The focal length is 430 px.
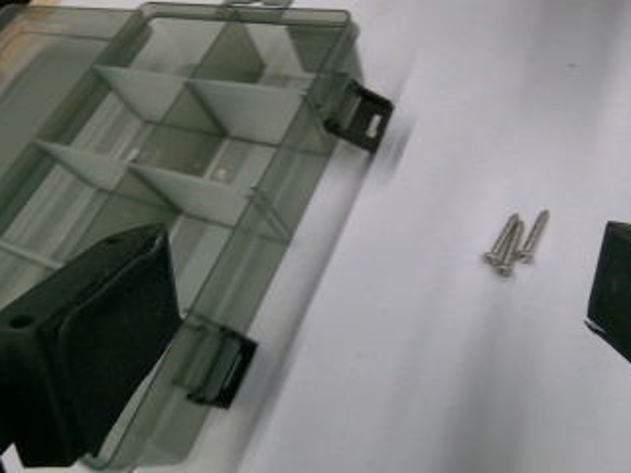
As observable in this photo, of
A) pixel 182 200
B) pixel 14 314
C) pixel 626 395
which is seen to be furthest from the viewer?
pixel 182 200

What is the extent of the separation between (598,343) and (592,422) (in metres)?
0.026

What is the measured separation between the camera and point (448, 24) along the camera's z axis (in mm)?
225

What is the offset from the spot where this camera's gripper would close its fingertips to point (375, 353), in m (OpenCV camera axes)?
(0.003, 0.038, 0.048)

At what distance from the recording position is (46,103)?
0.973 ft

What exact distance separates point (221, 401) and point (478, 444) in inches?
3.53

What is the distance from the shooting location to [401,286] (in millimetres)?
168

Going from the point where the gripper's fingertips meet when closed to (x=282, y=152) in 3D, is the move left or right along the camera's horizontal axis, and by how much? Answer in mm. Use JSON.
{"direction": "left", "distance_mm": 32}

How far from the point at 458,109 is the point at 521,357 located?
117 millimetres

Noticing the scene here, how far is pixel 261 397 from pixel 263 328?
0.027 m

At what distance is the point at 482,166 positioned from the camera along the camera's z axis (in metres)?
0.181

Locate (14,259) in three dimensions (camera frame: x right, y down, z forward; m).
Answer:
(-0.159, 0.012, 0.239)

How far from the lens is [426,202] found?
18.1 centimetres

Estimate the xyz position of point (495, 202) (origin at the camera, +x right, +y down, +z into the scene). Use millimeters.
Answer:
(75, -14, 172)

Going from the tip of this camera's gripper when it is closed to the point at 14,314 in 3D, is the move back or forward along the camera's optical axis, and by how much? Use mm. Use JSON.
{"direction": "back", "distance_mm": 48}

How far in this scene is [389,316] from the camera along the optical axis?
6.47 inches

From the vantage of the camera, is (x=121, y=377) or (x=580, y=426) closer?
(x=121, y=377)

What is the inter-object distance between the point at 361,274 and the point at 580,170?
0.328 feet

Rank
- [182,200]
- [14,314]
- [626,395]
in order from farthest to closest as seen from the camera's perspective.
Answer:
1. [182,200]
2. [626,395]
3. [14,314]

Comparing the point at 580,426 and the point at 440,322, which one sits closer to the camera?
the point at 580,426

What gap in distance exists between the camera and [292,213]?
0.186 meters

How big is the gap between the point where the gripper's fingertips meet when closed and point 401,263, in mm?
63

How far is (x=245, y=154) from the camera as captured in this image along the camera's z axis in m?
0.223

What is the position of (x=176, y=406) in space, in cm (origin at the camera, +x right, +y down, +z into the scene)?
(-4.5, 5.5, 14.2)

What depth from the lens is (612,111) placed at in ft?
0.570

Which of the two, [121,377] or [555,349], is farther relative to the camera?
[555,349]

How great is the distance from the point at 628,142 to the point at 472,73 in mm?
77
